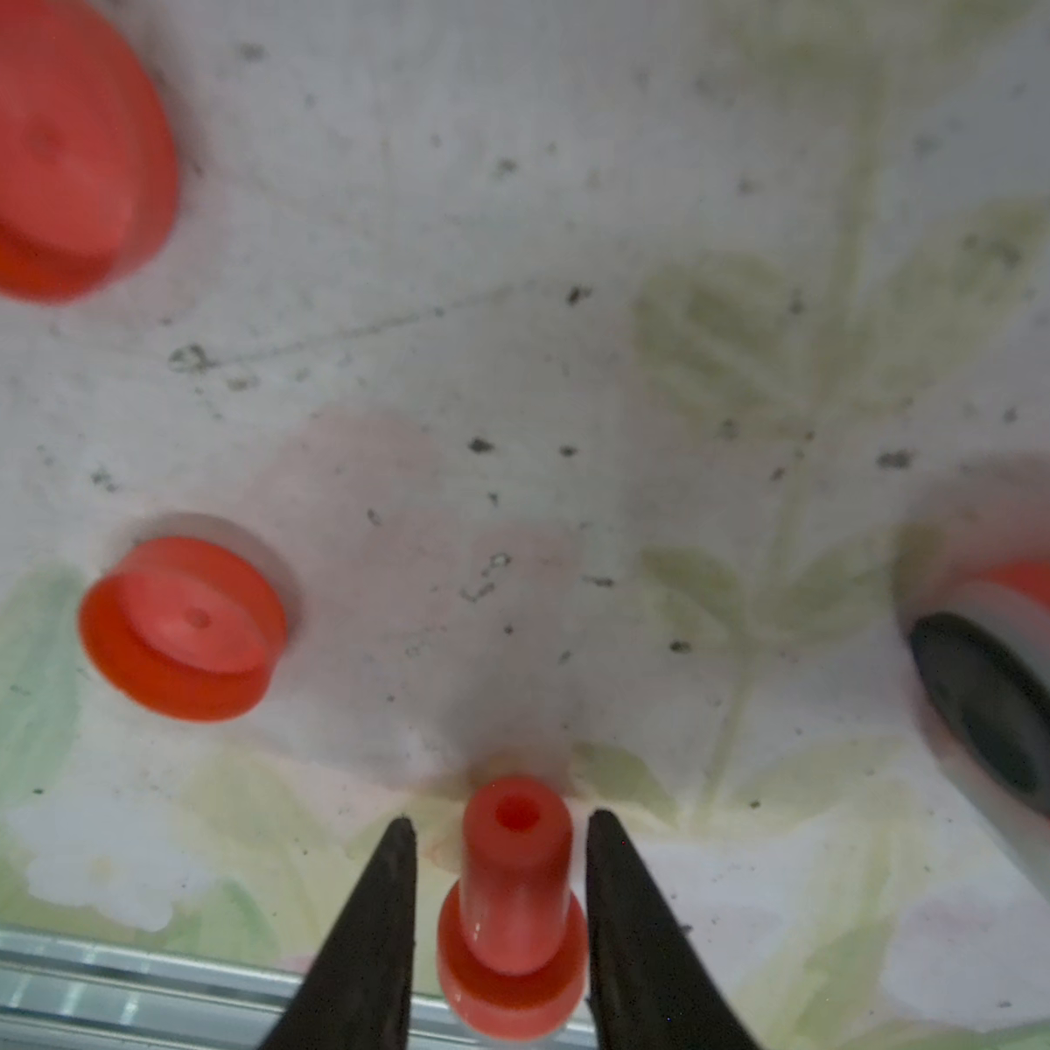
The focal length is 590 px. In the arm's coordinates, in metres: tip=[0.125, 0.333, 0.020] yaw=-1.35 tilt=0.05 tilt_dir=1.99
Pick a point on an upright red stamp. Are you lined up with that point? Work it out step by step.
Upright red stamp: at (512, 919)
Where the gripper would land: (498, 848)
Offset right in the picture ≈ 0.002 m
Offset up in the picture ≈ -0.003 m
Picture right, in the arm's axes = (cos(yaw), sin(yaw)) = (cos(-1.35), sin(-1.35)) = (0.219, -0.976)
Picture up, in the arm's axes = (-sin(yaw), cos(yaw)) = (0.976, 0.219)
Move = offset right * picture right + offset up * picture up = 0.002 * (0.219, -0.976) + (-0.003) * (0.976, 0.219) = (-0.002, -0.003) m
Goal = tip + move = (0.125, 0.333) + (-0.002, -0.003) = (0.123, 0.330) m
Distance to move = sqrt((-0.002)^2 + (-0.003)^2) = 0.004 m
Lined up (within 0.02 m)? 0.004 < 0.02, so yes
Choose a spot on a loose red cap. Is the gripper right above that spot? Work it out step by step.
Loose red cap: at (185, 629)
Where the gripper would land: (498, 848)
Offset right in the picture ≈ -0.047 m
Offset up in the picture ≈ 0.034 m
Picture right, in the arm's axes = (cos(yaw), sin(yaw)) = (cos(-1.35), sin(-1.35)) = (0.219, -0.976)
Picture up, in the arm's axes = (-sin(yaw), cos(yaw)) = (0.976, 0.219)
Move = offset right * picture right + offset up * picture up = -0.047 * (0.219, -0.976) + 0.034 * (0.976, 0.219) = (0.023, 0.053) m
Goal = tip + move = (0.125, 0.333) + (0.023, 0.053) = (0.148, 0.386) m
Distance to move = sqrt(0.023^2 + 0.053^2) = 0.058 m
Lined up (within 0.02 m)? 0.058 >= 0.02, so no
